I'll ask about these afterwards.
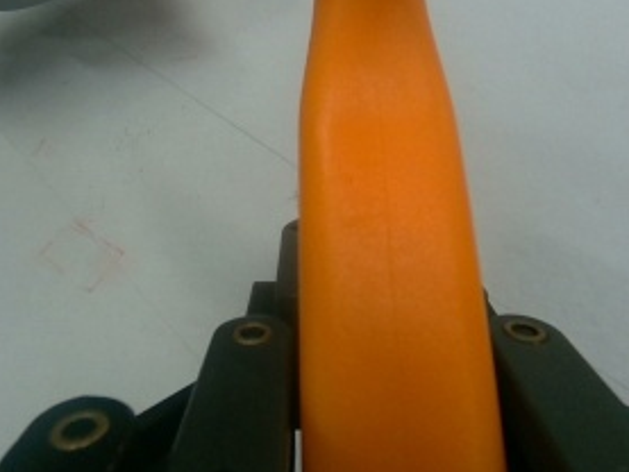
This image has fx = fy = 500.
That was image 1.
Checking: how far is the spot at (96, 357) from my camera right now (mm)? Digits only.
206
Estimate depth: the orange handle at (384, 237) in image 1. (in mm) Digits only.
73
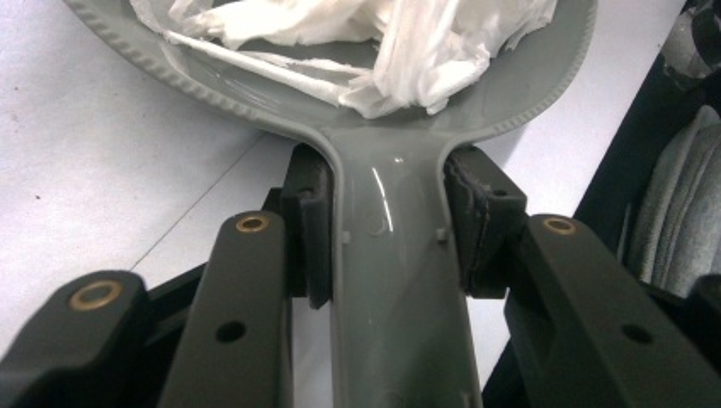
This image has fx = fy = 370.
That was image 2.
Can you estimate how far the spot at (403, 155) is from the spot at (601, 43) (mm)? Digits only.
139
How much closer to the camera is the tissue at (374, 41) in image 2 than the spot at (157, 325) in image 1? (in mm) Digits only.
86
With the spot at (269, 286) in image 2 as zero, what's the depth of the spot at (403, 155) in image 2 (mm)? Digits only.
35
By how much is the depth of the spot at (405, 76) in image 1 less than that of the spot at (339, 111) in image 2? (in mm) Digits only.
29
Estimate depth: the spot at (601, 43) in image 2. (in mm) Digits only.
170
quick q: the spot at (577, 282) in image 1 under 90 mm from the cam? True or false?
False.
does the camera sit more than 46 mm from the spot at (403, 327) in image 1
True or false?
True.
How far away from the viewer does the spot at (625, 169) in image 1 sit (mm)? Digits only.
199
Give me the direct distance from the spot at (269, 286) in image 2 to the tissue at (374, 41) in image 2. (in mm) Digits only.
94
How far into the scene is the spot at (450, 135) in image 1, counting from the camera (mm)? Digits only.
80
